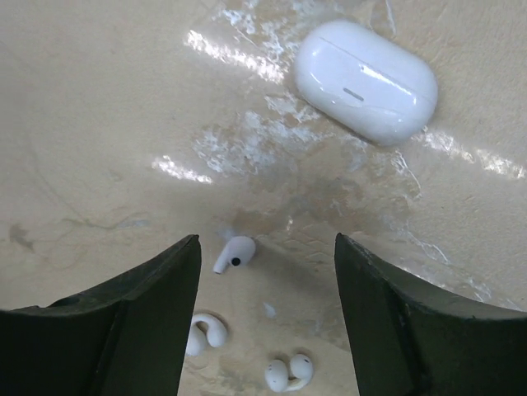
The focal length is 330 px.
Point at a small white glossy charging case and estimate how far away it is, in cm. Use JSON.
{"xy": [354, 74], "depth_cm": 13.8}
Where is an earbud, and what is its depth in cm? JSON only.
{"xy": [239, 251], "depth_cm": 18.9}
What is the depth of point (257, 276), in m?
0.190
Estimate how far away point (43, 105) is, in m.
0.204
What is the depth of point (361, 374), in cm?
10.6
